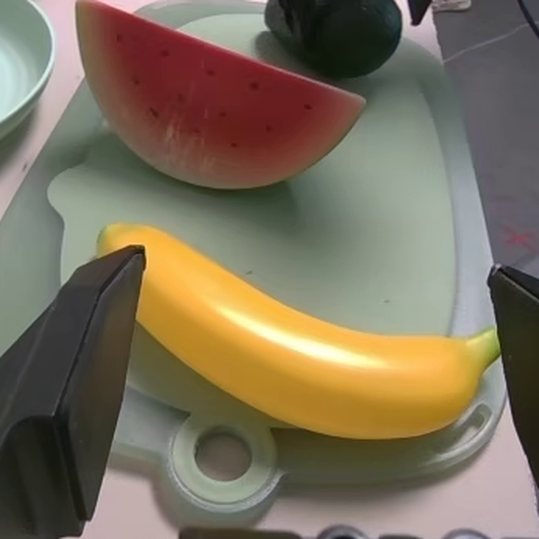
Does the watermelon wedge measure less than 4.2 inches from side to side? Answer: Yes.
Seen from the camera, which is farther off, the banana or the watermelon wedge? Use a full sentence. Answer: Between the banana and the watermelon wedge, the greater distance from the camera belongs to the watermelon wedge.
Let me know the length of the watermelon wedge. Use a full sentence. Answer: In the real world, the longest dimension of the watermelon wedge is about 4.5 inches.
